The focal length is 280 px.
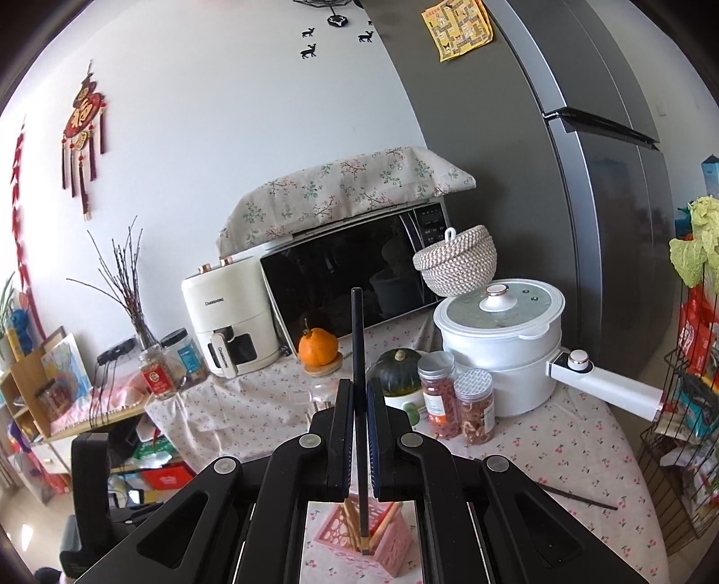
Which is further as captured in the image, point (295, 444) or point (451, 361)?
point (451, 361)

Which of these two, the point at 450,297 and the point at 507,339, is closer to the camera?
the point at 507,339

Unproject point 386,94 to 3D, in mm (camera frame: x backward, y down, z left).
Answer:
(-775, -817, -91)

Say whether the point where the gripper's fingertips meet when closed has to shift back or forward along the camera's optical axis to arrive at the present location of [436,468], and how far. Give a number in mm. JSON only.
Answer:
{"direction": "back", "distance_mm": 66}

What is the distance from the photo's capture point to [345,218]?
594 millimetres

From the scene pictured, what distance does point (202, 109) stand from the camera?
0.659m

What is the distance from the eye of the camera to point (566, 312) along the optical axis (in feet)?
1.742

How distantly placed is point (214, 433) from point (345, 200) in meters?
0.712

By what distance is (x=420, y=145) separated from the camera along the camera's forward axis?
858 millimetres

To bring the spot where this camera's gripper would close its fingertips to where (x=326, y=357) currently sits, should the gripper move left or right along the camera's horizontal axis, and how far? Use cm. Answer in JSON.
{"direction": "left", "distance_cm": 6.9}

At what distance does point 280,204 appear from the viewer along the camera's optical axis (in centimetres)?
52.6

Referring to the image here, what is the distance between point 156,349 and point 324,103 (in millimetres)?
975

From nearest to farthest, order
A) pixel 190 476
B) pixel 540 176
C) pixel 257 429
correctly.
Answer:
pixel 540 176
pixel 257 429
pixel 190 476

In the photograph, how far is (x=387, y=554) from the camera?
0.693 ft

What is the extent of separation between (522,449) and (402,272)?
46.4 centimetres

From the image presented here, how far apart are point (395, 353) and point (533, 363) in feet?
0.861

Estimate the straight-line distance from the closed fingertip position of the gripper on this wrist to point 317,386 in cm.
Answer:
43.0

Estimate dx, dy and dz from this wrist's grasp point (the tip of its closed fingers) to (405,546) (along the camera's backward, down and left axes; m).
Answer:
(-0.122, 0.248, -0.052)

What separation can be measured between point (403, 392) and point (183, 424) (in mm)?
652

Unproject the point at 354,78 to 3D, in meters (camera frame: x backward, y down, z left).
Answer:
(-0.735, -0.873, 0.026)

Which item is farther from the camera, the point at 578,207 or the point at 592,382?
the point at 578,207

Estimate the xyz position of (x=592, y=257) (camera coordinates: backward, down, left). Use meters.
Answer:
(-0.409, -0.121, -0.467)

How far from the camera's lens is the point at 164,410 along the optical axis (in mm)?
634

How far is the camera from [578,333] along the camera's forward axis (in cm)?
51.0

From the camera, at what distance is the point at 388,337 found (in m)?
0.722

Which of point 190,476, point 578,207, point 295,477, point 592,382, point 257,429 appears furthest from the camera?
point 190,476

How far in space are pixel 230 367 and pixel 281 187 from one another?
43.3 centimetres
